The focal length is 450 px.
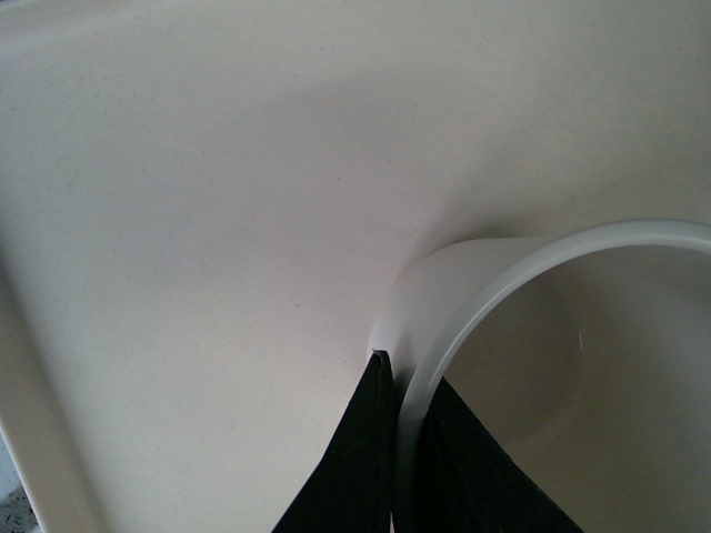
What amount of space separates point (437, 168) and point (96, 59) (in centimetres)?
12.5

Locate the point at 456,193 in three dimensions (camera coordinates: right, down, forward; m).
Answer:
(0.037, -0.029, 0.162)

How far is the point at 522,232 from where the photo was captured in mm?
165

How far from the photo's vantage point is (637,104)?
0.167m

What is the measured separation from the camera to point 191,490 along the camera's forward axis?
0.525ft

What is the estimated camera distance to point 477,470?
6.5cm

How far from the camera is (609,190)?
167 millimetres

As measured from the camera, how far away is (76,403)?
0.511 feet

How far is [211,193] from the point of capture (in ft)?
0.513

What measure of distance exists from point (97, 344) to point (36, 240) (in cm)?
4.2

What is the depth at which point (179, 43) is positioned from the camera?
154mm

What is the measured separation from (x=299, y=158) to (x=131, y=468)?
4.98 inches

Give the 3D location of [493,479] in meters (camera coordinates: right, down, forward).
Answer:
(0.020, 0.030, 0.063)

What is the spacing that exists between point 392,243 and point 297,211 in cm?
3.6

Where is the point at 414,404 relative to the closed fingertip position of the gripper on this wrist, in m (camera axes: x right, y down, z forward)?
(0.002, 0.002, -0.024)

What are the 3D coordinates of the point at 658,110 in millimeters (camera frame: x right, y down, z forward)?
(116, -62, 168)

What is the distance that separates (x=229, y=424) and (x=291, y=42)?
139 mm

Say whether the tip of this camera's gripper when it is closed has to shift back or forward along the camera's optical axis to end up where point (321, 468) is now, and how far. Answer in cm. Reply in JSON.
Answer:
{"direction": "back", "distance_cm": 3.7}

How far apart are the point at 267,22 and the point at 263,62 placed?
0.56 inches

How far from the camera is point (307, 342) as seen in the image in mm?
161

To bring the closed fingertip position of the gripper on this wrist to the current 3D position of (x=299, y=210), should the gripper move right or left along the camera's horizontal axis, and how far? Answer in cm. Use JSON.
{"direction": "left", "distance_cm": 2.9}

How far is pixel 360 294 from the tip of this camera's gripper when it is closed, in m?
0.062
